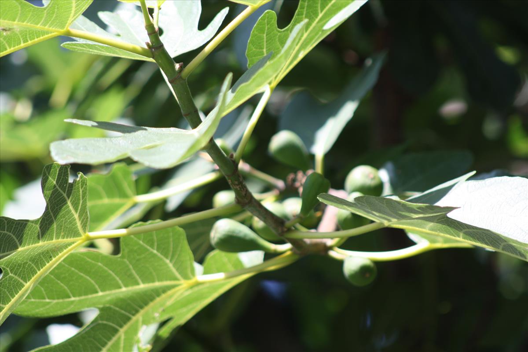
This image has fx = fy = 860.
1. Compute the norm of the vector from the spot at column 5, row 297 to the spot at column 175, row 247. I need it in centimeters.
12.3
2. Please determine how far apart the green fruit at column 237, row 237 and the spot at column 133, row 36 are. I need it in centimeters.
15.1
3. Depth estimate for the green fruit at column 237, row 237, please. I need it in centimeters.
58.0
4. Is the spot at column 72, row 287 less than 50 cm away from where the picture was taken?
nope
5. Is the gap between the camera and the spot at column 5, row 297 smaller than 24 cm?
nope
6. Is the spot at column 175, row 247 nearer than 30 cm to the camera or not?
nope
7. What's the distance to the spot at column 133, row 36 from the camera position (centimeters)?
56.1
